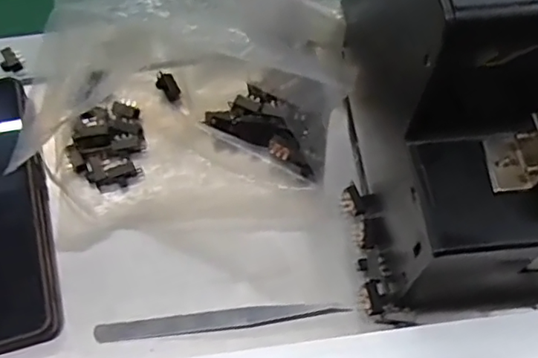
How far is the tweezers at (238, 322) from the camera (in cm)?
29.1
